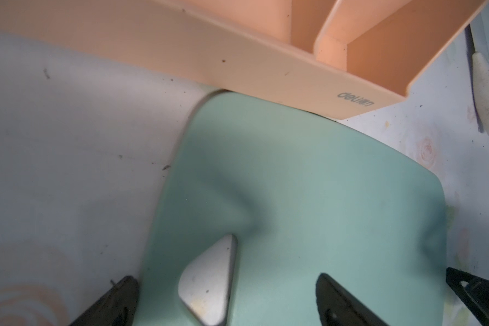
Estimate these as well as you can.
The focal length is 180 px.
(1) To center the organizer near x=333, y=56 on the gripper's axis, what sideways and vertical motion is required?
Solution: Right: 0.085 metres, up: 0.095 metres
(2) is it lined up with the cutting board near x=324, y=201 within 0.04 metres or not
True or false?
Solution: False
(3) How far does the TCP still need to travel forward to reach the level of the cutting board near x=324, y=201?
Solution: ~0.058 metres
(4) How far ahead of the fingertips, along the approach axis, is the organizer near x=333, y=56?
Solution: ~0.107 metres
